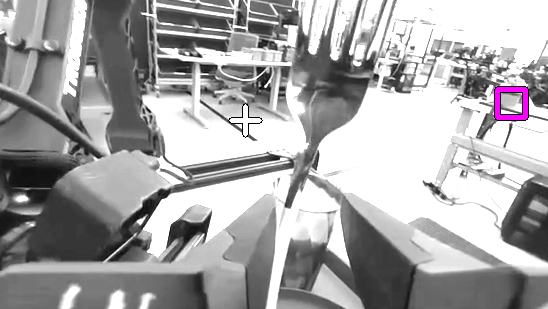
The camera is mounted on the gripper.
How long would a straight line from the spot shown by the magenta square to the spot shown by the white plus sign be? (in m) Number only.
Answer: 2.49
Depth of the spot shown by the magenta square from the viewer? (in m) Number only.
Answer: 2.04
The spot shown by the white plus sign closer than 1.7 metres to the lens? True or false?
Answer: false
